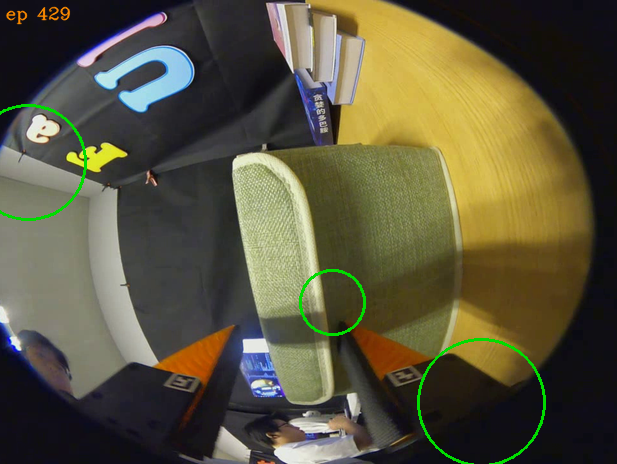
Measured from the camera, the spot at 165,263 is 1079 mm away.
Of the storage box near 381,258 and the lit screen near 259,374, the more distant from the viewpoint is the lit screen.
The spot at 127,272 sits 1119 mm from the camera.
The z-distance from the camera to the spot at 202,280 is 1045 mm.
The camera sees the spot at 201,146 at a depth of 941 mm.
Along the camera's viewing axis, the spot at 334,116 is 404 mm out.
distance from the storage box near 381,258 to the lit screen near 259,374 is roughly 1115 mm
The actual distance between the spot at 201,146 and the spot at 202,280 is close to 851 mm.
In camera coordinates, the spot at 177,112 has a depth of 610 mm.
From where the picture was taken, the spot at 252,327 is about 998 mm away.
